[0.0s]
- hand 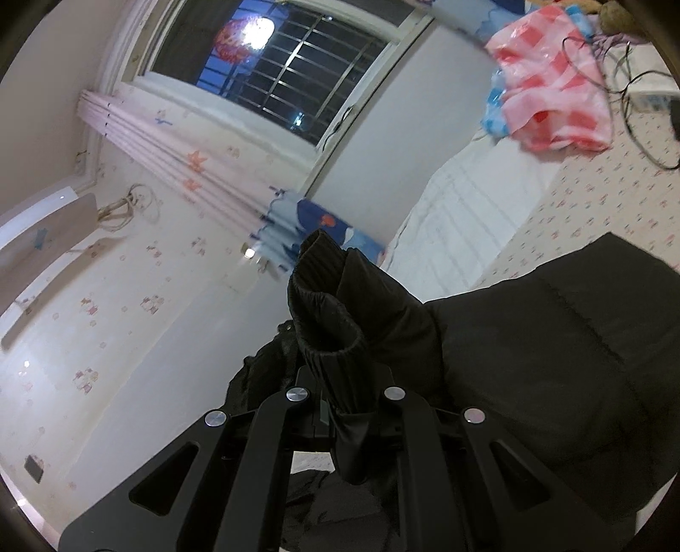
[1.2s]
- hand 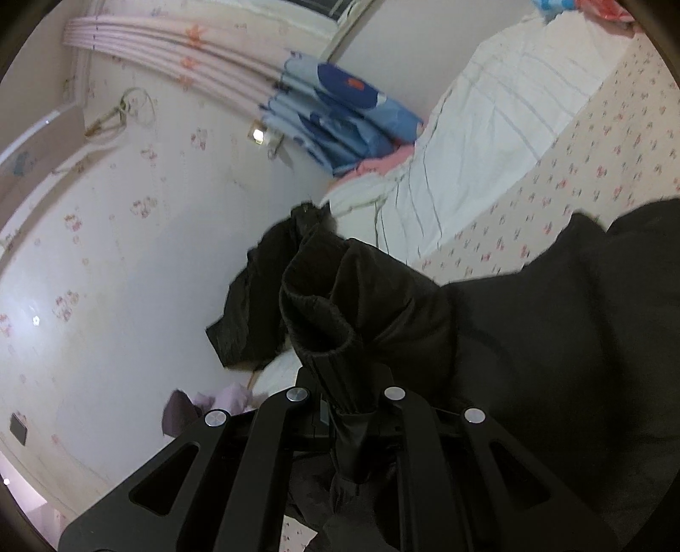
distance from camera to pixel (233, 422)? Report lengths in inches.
2.7
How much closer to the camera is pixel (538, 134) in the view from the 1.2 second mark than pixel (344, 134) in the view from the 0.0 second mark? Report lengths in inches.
22.1
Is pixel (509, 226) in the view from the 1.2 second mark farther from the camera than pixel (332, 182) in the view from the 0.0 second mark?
No
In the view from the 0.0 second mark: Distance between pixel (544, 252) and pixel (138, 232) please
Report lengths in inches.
70.7
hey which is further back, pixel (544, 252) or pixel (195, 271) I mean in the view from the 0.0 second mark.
pixel (195, 271)
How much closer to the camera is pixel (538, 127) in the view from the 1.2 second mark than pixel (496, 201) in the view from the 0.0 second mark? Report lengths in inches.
8.2
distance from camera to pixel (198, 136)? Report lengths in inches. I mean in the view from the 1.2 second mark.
38.7
